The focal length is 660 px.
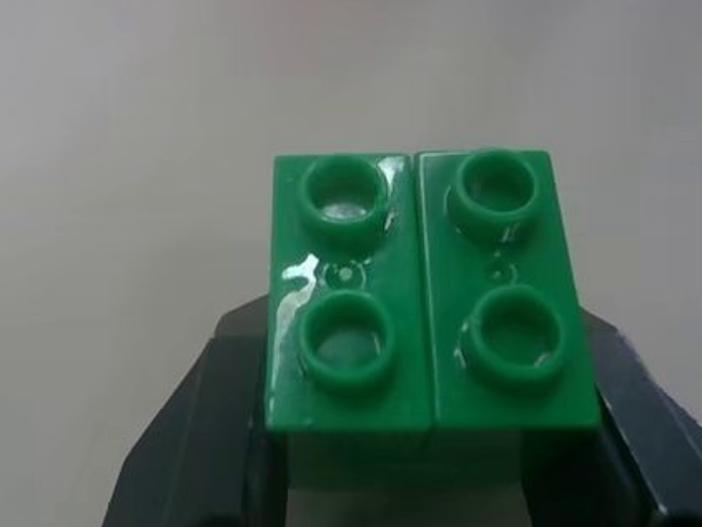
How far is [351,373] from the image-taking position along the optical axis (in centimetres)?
6.6

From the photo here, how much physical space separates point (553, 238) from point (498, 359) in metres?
0.019

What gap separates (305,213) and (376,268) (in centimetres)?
1.0

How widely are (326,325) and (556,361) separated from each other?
24mm

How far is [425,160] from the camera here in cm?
8.1

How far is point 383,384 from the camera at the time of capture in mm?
68

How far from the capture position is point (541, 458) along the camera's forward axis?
0.250 ft

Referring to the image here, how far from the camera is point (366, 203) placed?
0.080 metres

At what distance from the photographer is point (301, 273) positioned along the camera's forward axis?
0.075m

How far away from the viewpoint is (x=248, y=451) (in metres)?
0.064

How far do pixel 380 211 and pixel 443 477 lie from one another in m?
0.035

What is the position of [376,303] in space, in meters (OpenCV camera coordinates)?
(0.003, 0.004, 0.069)

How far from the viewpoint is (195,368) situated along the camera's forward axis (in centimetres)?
7.6

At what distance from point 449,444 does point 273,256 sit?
0.095 ft

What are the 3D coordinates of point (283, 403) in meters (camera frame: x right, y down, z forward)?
(-0.007, 0.014, 0.067)

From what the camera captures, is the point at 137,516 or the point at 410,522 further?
the point at 410,522

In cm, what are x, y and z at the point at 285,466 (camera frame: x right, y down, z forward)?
(-0.8, 2.4, 7.6)

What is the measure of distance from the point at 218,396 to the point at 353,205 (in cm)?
2.8

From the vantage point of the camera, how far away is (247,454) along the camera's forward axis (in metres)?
0.063
